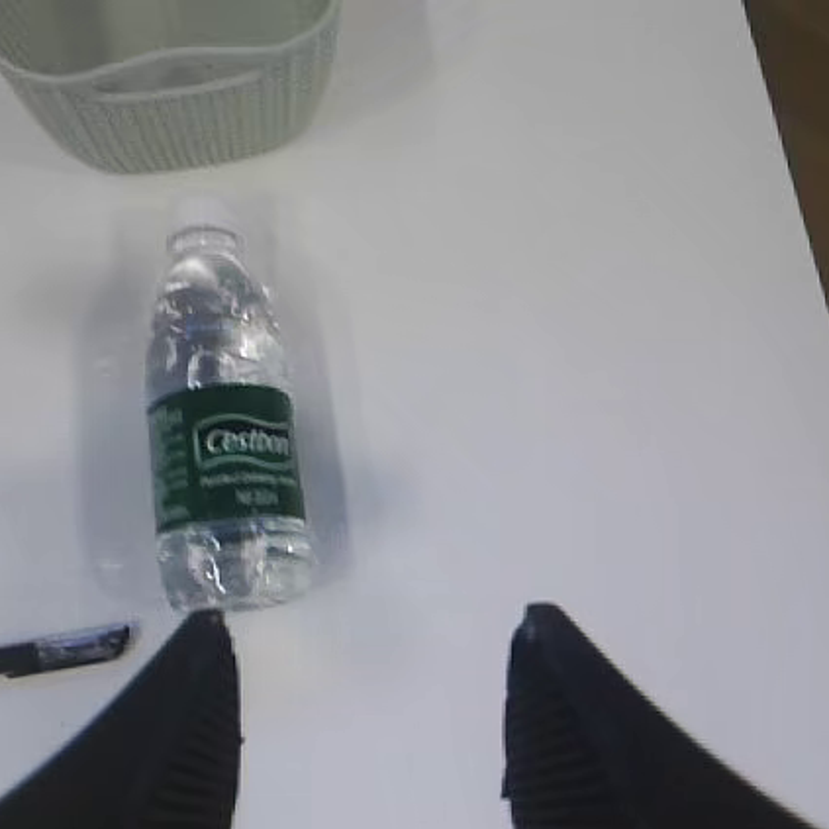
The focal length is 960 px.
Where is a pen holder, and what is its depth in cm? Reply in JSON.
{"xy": [146, 87], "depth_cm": 39.3}
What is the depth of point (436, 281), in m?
0.457
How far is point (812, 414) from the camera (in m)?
0.441
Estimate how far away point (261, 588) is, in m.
0.365
